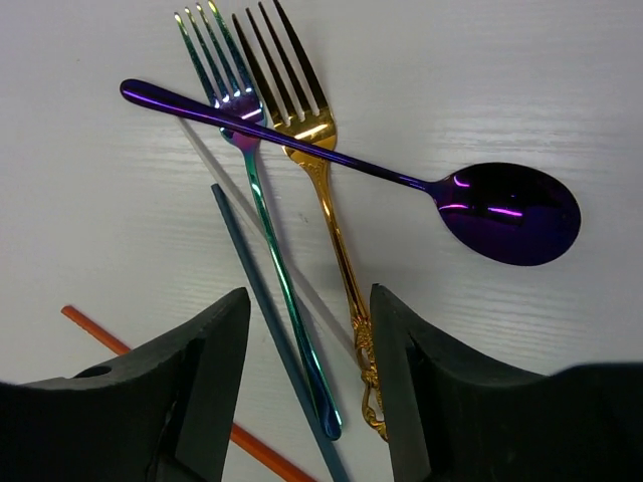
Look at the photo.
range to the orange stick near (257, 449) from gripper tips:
5 inches.
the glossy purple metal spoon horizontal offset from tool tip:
Right 3 inches.
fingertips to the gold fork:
3 inches.
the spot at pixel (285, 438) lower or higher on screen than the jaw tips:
Lower.
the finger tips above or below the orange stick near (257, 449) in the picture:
Above.
